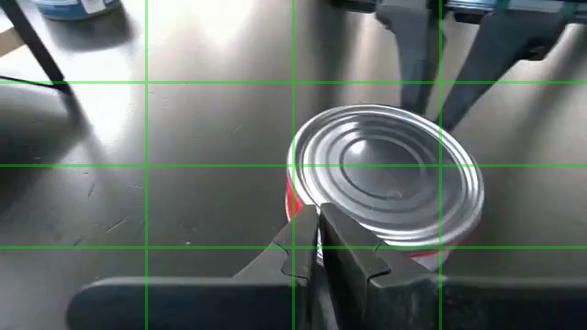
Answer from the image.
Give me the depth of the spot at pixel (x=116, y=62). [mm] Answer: 227 mm
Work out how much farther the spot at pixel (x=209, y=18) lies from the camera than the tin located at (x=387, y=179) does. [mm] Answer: 160 mm
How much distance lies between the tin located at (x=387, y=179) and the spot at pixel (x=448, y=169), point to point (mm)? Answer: 26 mm
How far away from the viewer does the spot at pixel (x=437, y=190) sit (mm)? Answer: 117 mm
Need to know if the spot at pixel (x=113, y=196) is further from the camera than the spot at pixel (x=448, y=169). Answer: yep
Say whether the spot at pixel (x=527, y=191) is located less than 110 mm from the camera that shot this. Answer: nope
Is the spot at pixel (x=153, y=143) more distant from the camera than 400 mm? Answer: nope
